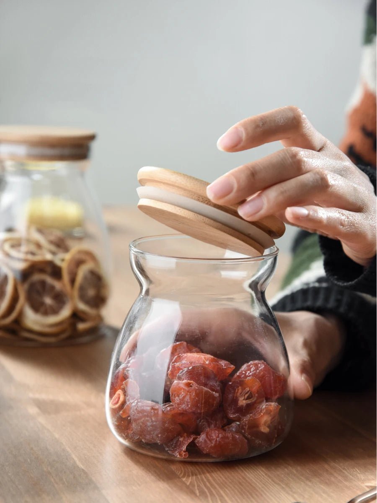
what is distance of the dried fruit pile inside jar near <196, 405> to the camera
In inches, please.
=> approx. 19.4 in
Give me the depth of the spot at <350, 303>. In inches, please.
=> approx. 26.8 in
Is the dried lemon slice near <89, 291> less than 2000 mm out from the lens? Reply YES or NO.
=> YES
